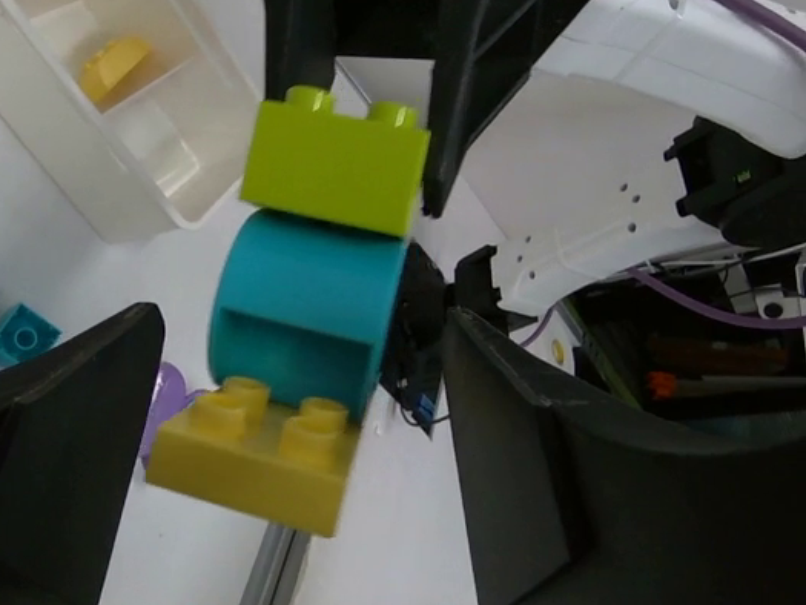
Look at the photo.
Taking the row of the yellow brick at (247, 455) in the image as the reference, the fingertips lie above it.
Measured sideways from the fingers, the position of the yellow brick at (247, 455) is 4 mm left.
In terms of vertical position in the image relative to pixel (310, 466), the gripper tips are further up.
